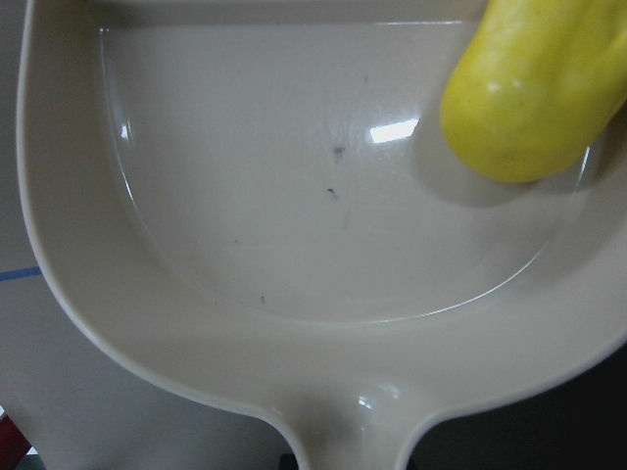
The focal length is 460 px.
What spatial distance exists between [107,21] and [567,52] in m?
0.177

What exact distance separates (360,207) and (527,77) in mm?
75

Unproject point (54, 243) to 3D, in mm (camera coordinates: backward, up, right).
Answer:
(-157, -2, -90)

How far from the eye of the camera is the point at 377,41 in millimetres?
185

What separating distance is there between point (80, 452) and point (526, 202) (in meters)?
0.633

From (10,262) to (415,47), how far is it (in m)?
0.464

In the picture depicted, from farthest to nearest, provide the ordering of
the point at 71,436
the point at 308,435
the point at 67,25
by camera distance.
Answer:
the point at 71,436
the point at 67,25
the point at 308,435

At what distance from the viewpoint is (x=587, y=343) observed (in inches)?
5.56

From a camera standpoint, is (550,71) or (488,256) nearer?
(550,71)

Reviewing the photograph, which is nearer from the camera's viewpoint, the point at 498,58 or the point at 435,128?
the point at 498,58

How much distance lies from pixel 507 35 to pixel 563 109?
31 mm

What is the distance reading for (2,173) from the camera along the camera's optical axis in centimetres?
41.8

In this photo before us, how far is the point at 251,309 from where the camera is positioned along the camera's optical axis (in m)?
0.181

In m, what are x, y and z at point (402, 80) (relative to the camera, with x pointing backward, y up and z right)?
(-0.185, 0.064, 0.036)

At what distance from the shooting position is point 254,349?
163 mm

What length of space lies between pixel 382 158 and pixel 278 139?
0.142 feet

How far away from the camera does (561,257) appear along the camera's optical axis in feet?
0.573

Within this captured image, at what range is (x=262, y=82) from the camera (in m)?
0.187

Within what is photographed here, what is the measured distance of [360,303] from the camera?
0.596 ft

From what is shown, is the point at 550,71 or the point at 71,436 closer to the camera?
the point at 550,71

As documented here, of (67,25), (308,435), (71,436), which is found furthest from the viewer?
(71,436)

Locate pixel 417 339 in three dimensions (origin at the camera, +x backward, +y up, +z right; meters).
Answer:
(-0.169, -0.038, 0.038)

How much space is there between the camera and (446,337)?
16.7 centimetres
